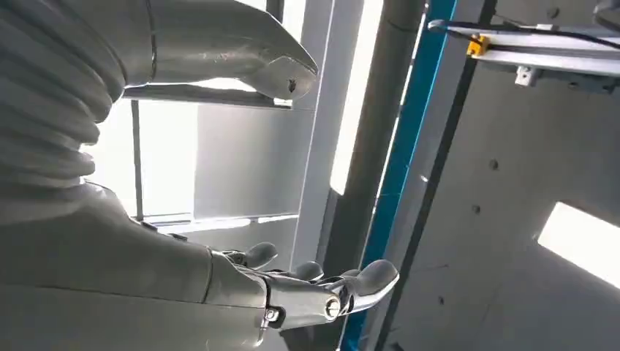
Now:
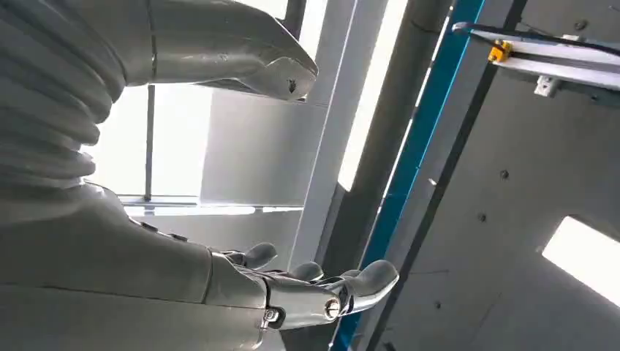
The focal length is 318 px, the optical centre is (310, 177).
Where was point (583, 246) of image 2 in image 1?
[577, 230]
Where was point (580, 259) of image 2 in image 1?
[575, 243]
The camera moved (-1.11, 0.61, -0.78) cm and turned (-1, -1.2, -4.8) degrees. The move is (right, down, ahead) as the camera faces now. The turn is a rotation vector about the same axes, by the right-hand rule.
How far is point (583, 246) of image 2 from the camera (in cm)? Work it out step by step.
In image 1: (577, 230)
Lens distortion: small
Corrected for the turn = (577, 230) rotated by (1, 1.2, 4.8) degrees = (582, 248)
Parallax in y = 248 - 246 = 2 px, too small to triangulate
Estimated depth ≈ 116.3 cm
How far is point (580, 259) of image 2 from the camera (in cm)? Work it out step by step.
In image 1: (575, 243)
Lens distortion: small
Corrected for the turn = (575, 243) rotated by (1, 1.2, 4.8) degrees = (579, 261)
Parallax in y = 261 - 259 = 2 px, too small to triangulate
Estimated depth ≈ 117.5 cm
